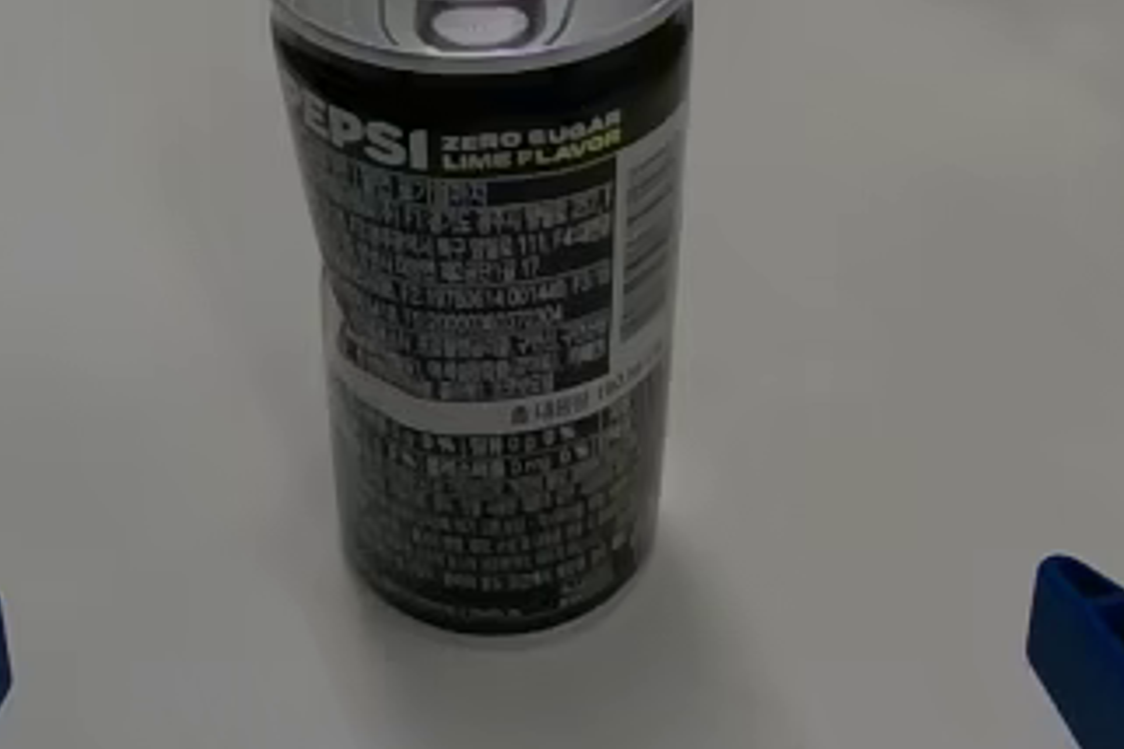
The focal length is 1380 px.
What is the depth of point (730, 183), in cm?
30.3
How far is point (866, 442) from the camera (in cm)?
24.1
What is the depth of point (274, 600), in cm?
21.1
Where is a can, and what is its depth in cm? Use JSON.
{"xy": [488, 124], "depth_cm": 15.0}
